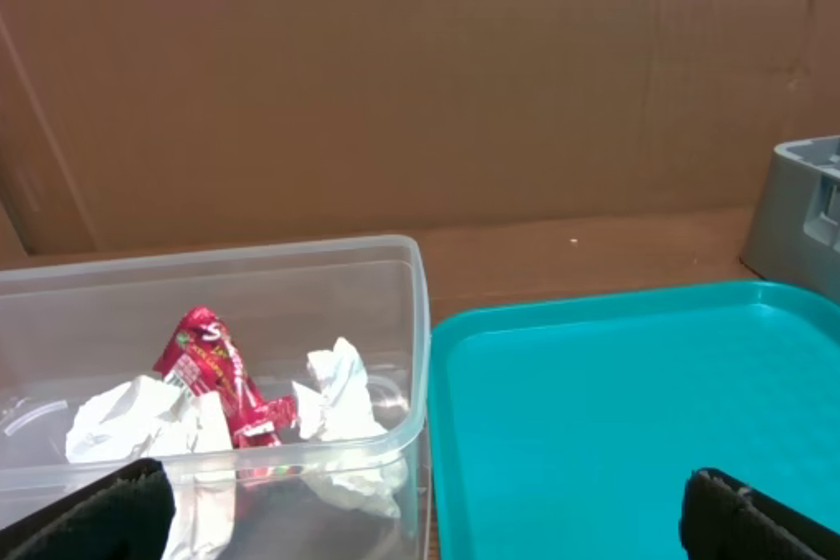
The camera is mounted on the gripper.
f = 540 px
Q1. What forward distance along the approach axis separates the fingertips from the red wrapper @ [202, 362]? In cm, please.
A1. 21.8 cm

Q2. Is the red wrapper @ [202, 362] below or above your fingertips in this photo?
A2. above

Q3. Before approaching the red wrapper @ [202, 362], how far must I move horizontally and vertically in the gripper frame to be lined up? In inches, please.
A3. left 5.7 in, then down 4.5 in

